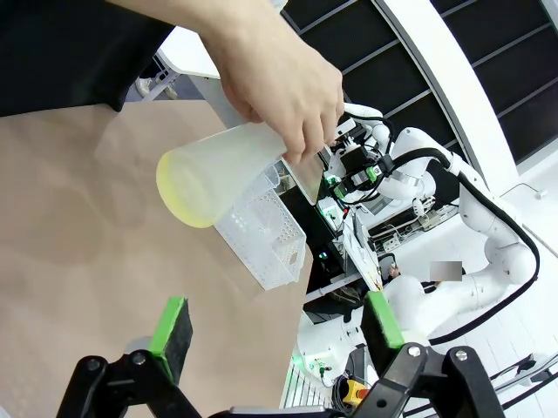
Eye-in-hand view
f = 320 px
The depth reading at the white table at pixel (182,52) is 94.1 centimetres.
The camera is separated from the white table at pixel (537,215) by 299.6 centimetres.
